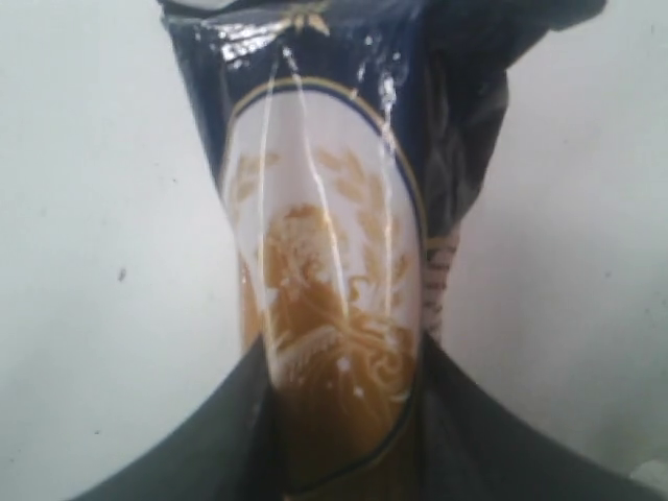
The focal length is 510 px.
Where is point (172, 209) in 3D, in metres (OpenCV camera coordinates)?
(-0.056, -0.007, 0.181)

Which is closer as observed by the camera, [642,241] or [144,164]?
[642,241]

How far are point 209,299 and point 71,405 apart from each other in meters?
0.071

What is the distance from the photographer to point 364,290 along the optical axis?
8.2cm

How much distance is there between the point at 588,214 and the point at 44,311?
0.191 metres

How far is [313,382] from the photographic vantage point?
0.085m

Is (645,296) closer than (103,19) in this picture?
Yes

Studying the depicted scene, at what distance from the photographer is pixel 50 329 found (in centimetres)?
19.6

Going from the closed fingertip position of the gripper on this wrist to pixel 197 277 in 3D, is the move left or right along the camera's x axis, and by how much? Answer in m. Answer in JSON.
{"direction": "left", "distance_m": 0.049}

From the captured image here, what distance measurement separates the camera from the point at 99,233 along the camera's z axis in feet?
0.620

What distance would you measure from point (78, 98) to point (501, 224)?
15.5 cm

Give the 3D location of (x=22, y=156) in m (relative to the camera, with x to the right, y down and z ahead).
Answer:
(-0.119, -0.028, 0.198)

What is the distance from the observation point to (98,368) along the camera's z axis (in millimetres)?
190

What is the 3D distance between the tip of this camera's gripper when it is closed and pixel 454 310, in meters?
0.051

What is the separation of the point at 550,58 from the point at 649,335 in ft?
0.266

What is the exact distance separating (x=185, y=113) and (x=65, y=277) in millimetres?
77

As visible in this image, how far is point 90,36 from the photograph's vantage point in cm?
18.8

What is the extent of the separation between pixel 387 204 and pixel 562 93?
9.3 cm

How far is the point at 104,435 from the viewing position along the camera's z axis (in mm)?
189

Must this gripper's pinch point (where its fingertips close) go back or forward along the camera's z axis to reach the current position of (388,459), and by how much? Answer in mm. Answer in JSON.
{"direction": "back", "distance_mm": 33}

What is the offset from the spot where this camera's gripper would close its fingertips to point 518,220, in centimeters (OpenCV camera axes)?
(5.2, -3.6, 3.0)

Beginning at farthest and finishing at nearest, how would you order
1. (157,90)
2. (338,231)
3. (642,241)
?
(157,90), (642,241), (338,231)

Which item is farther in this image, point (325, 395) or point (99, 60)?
point (99, 60)

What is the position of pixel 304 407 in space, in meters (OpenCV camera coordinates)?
(-0.005, 0.030, 0.087)

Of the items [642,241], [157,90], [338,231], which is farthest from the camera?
[157,90]

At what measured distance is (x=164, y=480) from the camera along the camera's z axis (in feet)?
0.211

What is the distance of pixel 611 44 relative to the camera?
0.141 meters
